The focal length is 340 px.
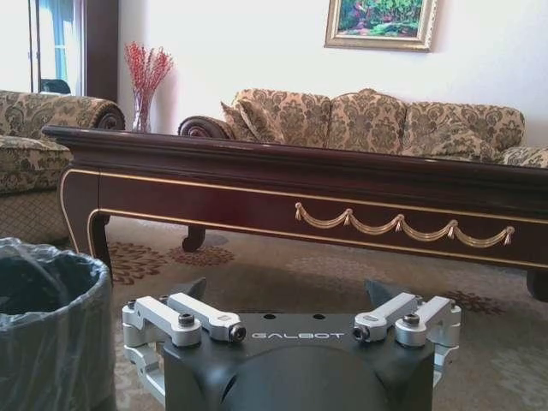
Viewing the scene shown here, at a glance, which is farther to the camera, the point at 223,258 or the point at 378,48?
the point at 378,48

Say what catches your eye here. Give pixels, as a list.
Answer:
- bin (51, 317)

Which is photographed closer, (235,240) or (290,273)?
(290,273)

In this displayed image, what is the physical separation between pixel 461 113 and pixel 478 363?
1.903 m

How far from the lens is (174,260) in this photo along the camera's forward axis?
56.96 inches

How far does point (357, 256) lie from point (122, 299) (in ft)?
3.808

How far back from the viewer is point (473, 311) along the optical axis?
3.906 feet

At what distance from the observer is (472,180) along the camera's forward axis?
26.41 inches

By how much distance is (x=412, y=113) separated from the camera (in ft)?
7.778

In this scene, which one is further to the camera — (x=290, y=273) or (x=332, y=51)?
(x=332, y=51)

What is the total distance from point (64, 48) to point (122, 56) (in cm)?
44.4

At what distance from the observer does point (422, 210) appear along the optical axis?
0.714 meters

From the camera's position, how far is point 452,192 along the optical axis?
69.2cm

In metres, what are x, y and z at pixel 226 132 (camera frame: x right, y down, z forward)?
(-0.260, -0.454, 2.018)

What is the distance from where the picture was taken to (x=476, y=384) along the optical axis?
783 millimetres

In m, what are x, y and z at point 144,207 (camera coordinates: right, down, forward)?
(-0.309, -0.001, 0.827)

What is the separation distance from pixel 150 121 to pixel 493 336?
2.884 m

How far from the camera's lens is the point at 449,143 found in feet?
7.056
